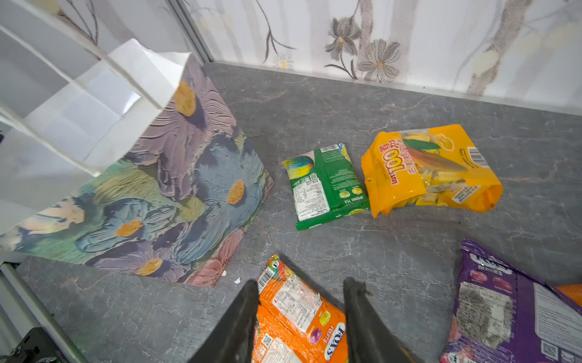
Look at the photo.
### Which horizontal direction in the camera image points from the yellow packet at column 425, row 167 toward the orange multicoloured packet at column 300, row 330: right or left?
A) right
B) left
B

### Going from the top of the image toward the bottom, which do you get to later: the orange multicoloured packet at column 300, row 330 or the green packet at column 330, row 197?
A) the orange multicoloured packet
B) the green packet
A

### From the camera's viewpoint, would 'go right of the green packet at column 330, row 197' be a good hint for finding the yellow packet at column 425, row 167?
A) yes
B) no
A

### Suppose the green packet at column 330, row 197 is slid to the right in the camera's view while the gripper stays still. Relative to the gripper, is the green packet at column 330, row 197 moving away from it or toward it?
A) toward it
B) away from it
B

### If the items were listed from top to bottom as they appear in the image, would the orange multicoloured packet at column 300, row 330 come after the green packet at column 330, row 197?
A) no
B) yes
B

